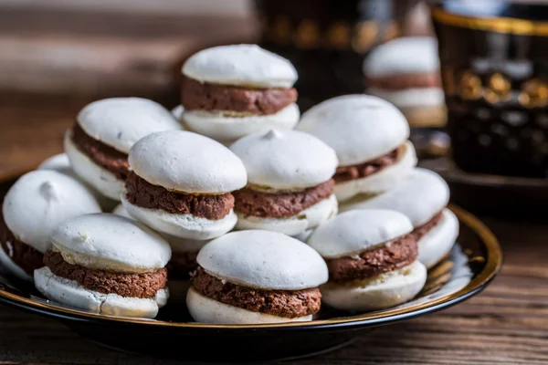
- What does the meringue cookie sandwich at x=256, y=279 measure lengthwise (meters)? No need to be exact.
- close to 0.04 m
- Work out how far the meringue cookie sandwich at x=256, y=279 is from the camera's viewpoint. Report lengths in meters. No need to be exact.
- About 0.43 m from the camera.
